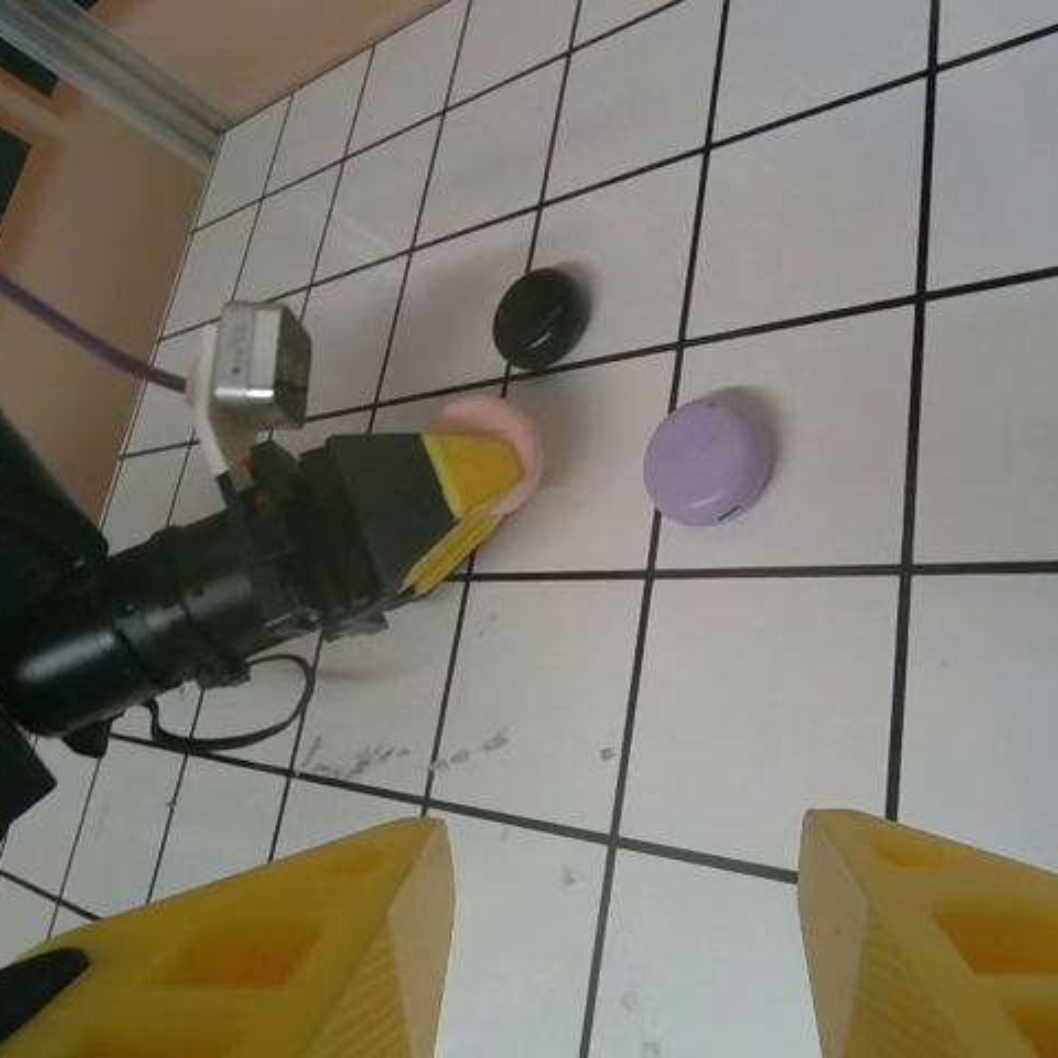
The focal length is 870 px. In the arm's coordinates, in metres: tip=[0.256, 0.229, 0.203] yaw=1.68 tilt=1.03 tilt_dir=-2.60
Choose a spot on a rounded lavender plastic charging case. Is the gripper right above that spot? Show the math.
Rounded lavender plastic charging case: at (710, 450)
Going straight down, the gripper lands at: (1034, 899)
Offset right in the picture ≈ -0.073 m
Offset up in the picture ≈ 0.153 m
Picture right, in the arm's axes = (cos(yaw), sin(yaw)) = (cos(1.68), sin(1.68)) = (-0.109, 0.994)
Picture up, in the arm's axes = (-sin(yaw), cos(yaw)) = (-0.994, -0.109)
Move = offset right × picture right + offset up × picture up = -0.073 × (-0.109, 0.994) + 0.153 × (-0.994, -0.109) = (-0.144, -0.089) m
Target = tip + move = (0.256, 0.229) + (-0.144, -0.089) = (0.112, 0.140) m
Length of the move = √((-0.144)² + (-0.089)²) = 0.169 m
Lined up (within 0.02 m)? 0.169 ≥ 0.02, so no
